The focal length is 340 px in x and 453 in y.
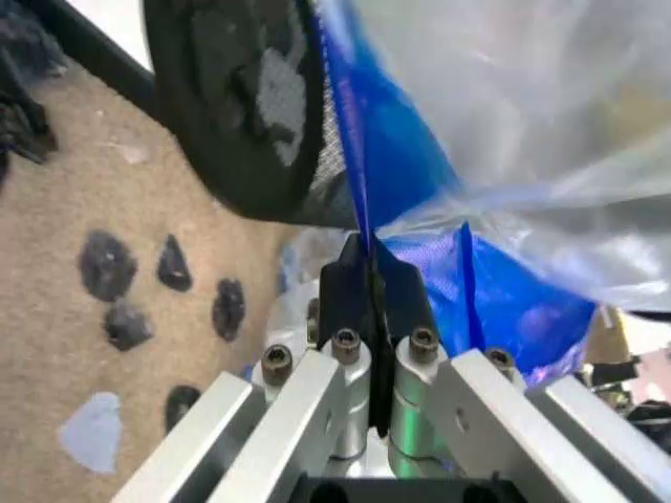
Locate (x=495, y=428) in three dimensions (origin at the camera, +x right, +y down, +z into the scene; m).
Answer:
(0.030, 0.024, 0.063)

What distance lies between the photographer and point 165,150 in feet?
1.634

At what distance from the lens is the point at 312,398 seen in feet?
0.229

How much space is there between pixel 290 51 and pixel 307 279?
1.377ft

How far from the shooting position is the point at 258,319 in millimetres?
593

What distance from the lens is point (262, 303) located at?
61.5 cm

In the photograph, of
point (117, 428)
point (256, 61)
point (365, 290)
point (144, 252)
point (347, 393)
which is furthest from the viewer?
point (144, 252)

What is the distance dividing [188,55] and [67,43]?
11.49 inches

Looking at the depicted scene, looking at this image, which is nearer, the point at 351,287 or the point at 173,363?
the point at 351,287

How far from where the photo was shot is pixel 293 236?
74.4 centimetres

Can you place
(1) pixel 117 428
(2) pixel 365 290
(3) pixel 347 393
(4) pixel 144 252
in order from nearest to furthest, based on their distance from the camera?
(3) pixel 347 393 < (2) pixel 365 290 < (1) pixel 117 428 < (4) pixel 144 252

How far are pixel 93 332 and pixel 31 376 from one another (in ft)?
0.196

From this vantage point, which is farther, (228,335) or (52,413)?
(228,335)

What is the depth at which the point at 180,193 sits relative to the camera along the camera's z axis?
20.03 inches

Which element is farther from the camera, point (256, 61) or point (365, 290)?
point (256, 61)

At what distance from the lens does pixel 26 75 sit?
0.353 meters

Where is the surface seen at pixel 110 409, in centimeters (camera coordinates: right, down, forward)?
(-23.4, 12.1, 35.2)

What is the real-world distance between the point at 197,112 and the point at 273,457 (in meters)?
0.205

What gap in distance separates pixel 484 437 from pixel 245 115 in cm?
23.9

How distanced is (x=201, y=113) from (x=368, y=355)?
189 mm

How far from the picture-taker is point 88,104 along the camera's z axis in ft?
1.344

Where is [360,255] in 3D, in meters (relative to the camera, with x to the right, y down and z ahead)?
(0.010, 0.000, 0.128)

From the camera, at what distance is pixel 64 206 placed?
36.1 centimetres
